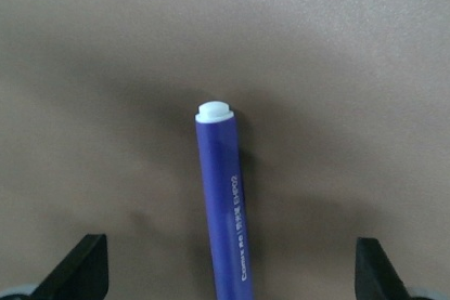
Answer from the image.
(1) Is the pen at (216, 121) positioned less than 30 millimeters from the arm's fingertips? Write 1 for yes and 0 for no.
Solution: 0
